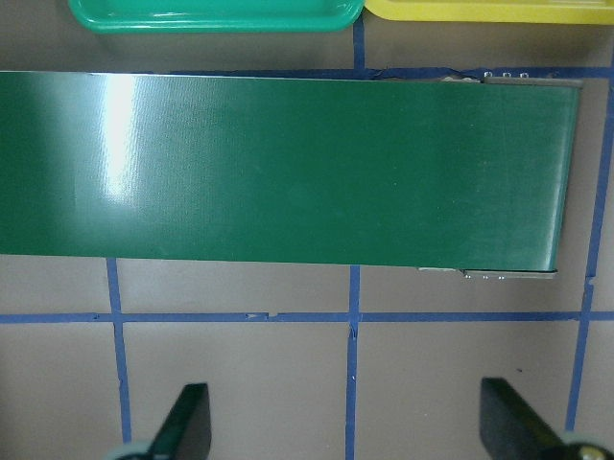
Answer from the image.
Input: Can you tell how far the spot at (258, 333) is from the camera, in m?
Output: I'd say 0.466 m.
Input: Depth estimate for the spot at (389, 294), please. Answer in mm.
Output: I'd estimate 456 mm.
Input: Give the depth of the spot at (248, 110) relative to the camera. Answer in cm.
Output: 35.4 cm from the camera.
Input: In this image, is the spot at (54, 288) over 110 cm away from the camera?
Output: nope
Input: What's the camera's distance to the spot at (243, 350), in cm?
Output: Somewhere near 47.0 cm.
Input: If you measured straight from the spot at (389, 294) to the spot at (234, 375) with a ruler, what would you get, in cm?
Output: Just about 18.6 cm.
